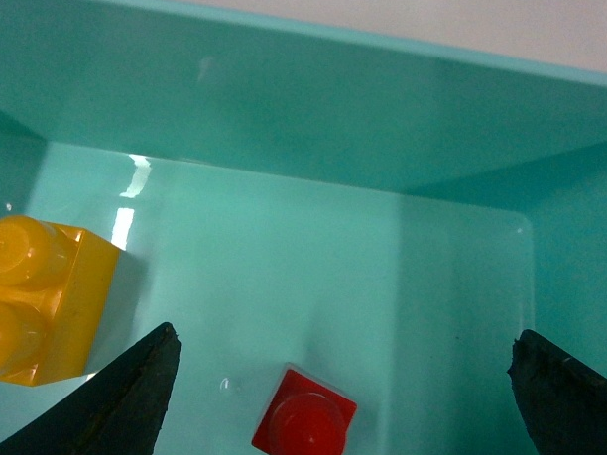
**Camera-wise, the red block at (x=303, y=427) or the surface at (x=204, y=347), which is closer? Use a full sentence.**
Looking at the red block at (x=303, y=427) and the surface at (x=204, y=347), what sits nearer the lens is the red block at (x=303, y=427).

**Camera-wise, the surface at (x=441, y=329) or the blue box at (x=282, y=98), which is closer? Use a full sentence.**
Looking at the surface at (x=441, y=329) and the blue box at (x=282, y=98), what sits nearer the lens is the blue box at (x=282, y=98).

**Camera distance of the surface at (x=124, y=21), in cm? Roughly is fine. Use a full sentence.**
The camera is separated from the surface at (x=124, y=21) by 11 centimetres.

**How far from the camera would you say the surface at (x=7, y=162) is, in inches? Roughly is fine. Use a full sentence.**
The surface at (x=7, y=162) is at a depth of 8 inches.

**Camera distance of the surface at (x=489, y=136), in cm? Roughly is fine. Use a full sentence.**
The distance from the camera to the surface at (x=489, y=136) is 15 centimetres.

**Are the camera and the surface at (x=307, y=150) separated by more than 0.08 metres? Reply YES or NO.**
YES

